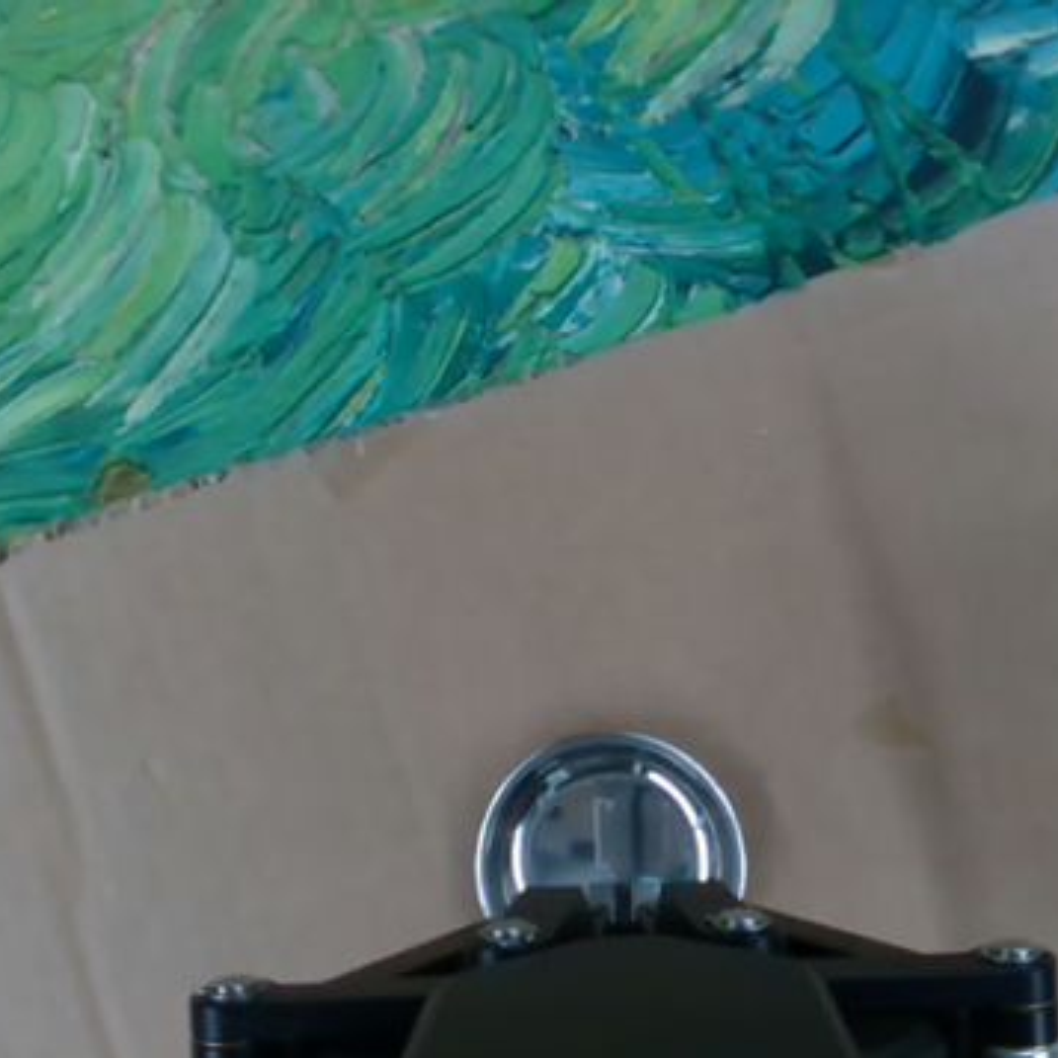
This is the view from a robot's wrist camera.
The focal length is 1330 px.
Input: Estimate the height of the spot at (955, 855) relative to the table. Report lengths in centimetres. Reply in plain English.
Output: The spot at (955, 855) is 0cm above the table.
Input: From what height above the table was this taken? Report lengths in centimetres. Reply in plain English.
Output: The camera is 32cm above the table.
